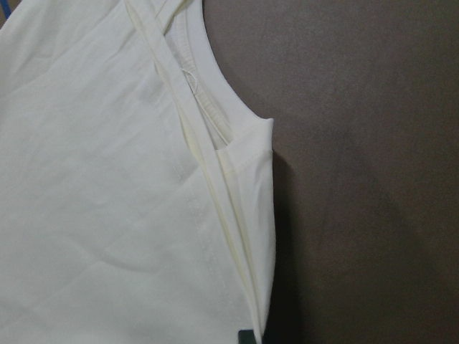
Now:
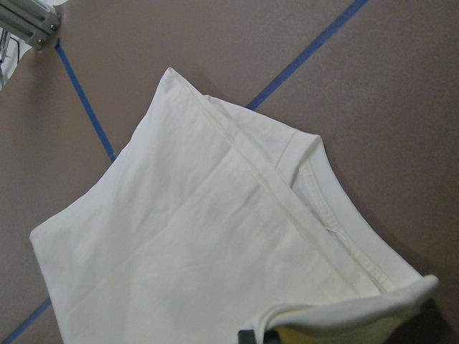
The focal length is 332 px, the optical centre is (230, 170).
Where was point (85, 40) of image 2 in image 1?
out of view
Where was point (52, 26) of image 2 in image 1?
out of view
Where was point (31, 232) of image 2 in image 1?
out of view
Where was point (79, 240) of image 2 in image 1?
out of view
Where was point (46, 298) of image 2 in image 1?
out of view
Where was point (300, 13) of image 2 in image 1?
out of view
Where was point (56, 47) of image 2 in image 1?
out of view
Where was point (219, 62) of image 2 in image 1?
out of view
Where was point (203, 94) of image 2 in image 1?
out of view
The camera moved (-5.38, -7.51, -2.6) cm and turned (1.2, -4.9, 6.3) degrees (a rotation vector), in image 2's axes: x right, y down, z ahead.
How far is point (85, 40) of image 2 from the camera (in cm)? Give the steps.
In image 1: out of view, so can't triangulate
Depth by eye ~ 49.7 cm
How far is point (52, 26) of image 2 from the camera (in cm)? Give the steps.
In image 1: out of view, so can't triangulate
Depth by eye ~ 52.8 cm
